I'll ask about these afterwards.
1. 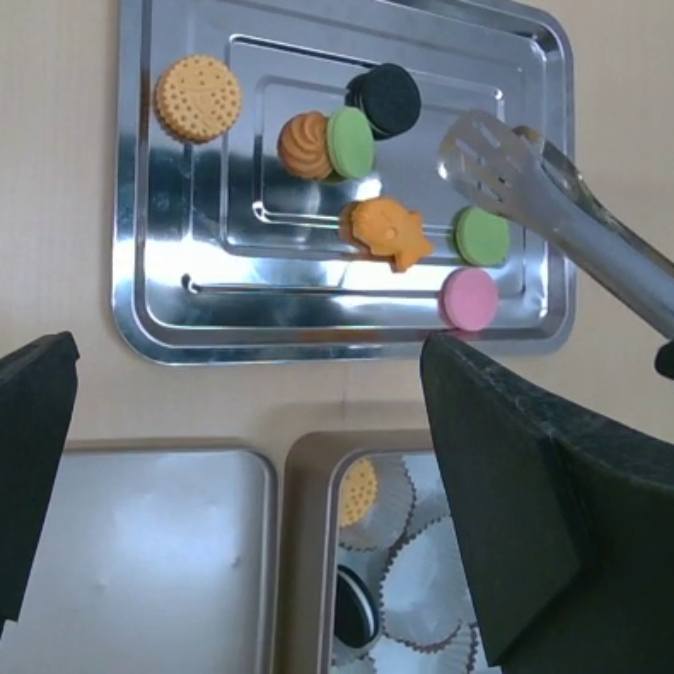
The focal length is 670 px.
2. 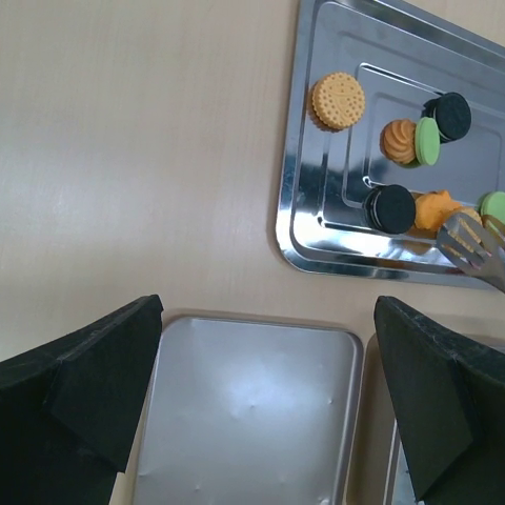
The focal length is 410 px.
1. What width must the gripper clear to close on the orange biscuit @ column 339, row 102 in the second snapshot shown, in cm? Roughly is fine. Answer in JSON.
{"estimate_cm": 5}
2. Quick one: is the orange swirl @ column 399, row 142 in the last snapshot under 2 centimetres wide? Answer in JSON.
{"estimate": false}
